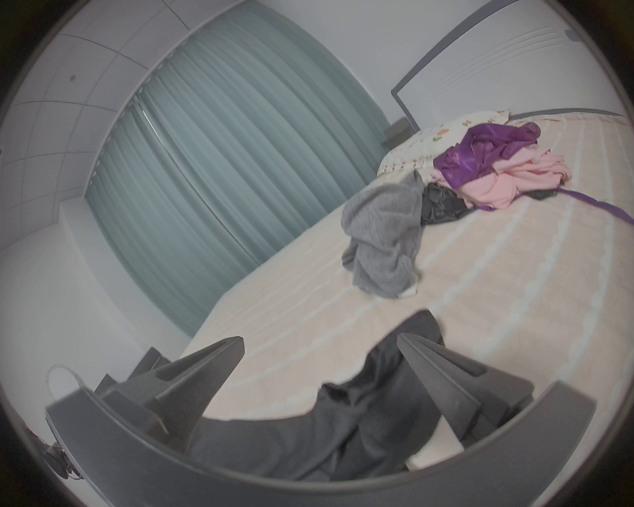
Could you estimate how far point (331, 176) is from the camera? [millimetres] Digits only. 1318
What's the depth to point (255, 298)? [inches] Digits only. 25.4
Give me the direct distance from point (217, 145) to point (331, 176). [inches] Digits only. 39.7
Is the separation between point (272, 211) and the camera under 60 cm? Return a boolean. False
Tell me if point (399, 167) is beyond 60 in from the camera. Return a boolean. False
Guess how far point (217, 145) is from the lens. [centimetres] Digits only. 116.8
